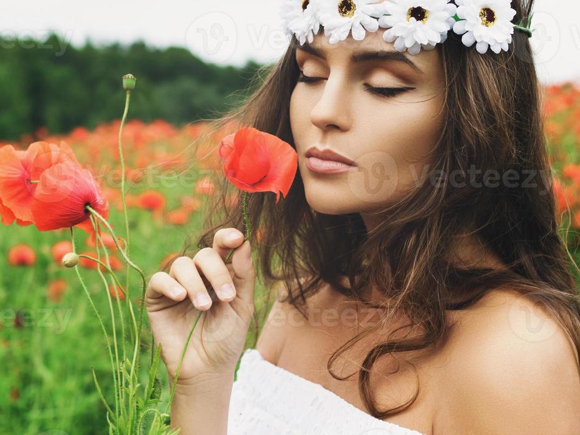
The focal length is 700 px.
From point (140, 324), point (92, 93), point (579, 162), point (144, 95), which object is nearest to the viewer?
point (140, 324)

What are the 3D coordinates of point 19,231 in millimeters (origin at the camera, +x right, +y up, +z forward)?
(-1435, -76, 3624)

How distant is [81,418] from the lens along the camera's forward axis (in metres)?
2.56

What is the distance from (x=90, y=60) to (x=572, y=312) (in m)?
11.4

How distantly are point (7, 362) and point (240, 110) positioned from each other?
5.42ft

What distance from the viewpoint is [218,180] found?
5.28 feet

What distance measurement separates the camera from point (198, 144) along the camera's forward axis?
5.20 ft

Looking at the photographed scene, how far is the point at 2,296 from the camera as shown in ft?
9.50

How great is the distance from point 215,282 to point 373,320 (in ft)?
1.71

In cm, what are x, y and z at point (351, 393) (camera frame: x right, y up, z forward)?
(11, -33, 132)

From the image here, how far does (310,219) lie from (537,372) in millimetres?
688

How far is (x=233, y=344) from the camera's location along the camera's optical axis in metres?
1.06

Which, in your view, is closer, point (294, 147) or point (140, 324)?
point (140, 324)

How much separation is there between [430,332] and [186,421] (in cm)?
43

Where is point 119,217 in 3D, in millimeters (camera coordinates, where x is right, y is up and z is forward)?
(-1006, -2, 4060)

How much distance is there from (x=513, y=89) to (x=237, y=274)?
0.63 meters

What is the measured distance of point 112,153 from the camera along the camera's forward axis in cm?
525

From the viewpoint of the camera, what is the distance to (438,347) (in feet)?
3.89

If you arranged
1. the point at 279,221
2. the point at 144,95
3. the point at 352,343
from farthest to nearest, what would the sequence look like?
the point at 144,95
the point at 279,221
the point at 352,343

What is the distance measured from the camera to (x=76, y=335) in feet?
8.89

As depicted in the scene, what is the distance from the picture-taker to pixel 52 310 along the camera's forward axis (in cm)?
286

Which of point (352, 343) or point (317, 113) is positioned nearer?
point (317, 113)

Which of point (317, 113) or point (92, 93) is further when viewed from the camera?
point (92, 93)
